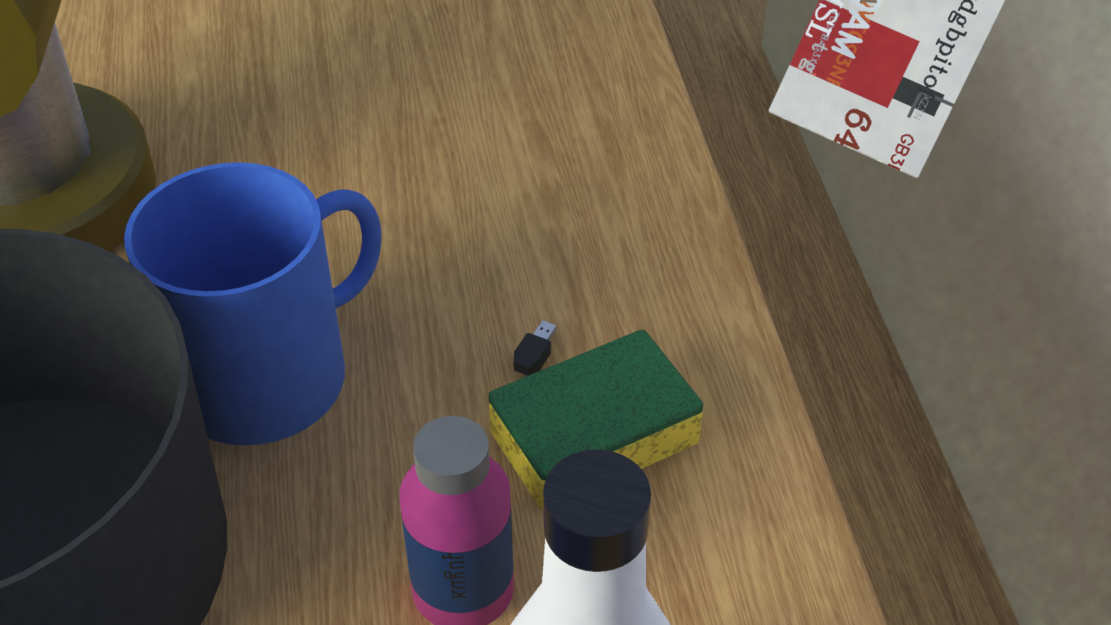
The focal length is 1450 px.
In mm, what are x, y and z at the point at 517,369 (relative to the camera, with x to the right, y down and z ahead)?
(-19, 29, 735)

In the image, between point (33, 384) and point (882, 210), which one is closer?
point (33, 384)

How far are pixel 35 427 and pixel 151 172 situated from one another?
0.581 feet

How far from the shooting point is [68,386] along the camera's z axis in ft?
2.35

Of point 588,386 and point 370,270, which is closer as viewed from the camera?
point 588,386

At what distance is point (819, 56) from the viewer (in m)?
0.73

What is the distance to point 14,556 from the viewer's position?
0.66 metres

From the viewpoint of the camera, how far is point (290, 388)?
688 millimetres

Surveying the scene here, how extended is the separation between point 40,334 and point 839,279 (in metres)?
1.11

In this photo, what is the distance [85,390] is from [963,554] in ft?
3.08

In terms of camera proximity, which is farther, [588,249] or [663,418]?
[588,249]

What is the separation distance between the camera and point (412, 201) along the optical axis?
82.7 centimetres

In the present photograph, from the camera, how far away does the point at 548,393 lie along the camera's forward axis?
2.263 ft

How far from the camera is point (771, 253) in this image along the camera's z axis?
167.0cm

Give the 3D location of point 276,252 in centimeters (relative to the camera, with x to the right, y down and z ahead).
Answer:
(-14.0, -3.0, 72.8)

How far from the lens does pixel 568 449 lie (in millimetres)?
667

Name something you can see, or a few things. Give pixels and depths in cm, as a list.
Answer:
- plug (534, 349): 73.6 cm
- sponge (596, 410): 68.2 cm

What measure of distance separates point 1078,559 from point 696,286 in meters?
0.59
